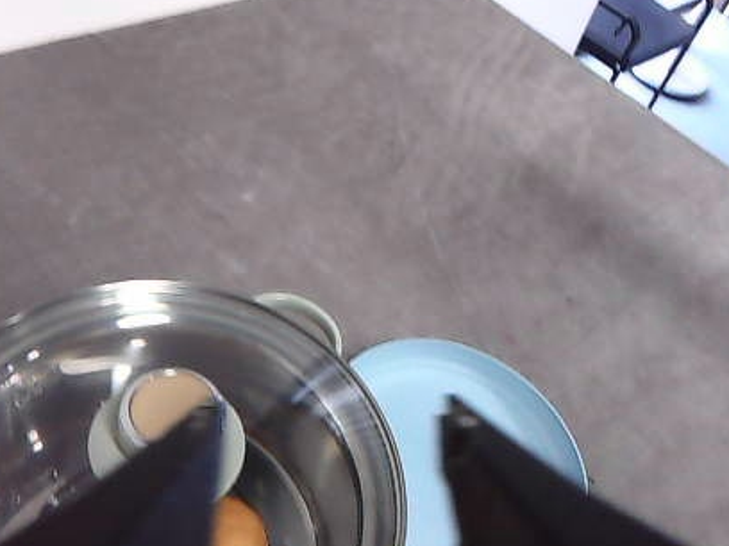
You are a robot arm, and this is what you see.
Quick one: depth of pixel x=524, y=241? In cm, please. about 80.4cm
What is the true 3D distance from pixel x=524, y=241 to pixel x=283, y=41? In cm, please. about 37.8cm
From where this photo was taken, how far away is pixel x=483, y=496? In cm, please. about 10.8cm
